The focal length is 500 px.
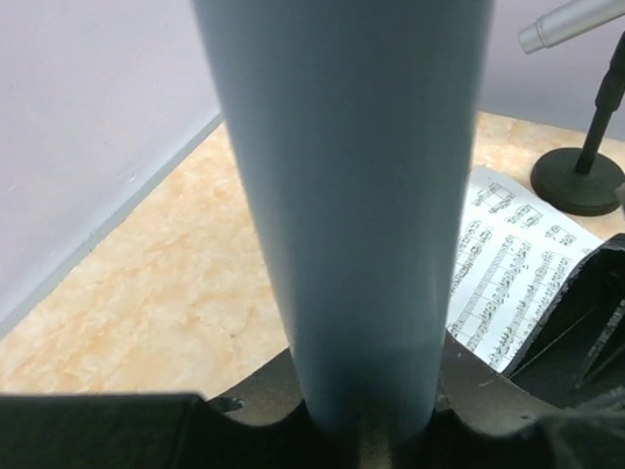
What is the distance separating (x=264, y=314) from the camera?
496 mm

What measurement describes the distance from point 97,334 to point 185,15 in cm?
41.1

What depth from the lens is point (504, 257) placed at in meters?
0.504

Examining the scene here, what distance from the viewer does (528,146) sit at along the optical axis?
62.6 cm

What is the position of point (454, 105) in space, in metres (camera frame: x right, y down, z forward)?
(0.013, -0.012, 0.046)

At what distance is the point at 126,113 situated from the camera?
62.6 cm

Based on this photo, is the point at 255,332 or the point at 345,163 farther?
the point at 255,332

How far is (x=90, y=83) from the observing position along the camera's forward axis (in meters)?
0.574

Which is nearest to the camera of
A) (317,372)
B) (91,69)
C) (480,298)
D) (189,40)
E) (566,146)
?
(317,372)

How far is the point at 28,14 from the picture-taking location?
49.9 centimetres

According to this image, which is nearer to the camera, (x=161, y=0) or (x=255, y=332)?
(x=255, y=332)

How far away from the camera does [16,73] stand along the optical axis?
502mm

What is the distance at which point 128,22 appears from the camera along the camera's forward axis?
59.6 centimetres

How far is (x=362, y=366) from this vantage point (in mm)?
65

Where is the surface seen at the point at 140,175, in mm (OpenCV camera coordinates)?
(-211, -73, 658)

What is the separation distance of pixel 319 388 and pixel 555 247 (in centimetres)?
50.4

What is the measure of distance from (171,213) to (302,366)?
0.561m

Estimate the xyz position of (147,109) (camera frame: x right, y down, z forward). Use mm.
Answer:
(-201, -153, 653)

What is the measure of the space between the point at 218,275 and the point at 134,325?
9.1 cm

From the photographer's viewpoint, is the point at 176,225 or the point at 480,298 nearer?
the point at 480,298

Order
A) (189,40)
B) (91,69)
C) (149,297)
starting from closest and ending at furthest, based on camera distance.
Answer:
(149,297), (91,69), (189,40)

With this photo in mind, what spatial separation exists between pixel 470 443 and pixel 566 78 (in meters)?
0.729

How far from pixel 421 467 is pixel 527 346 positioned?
0.278ft
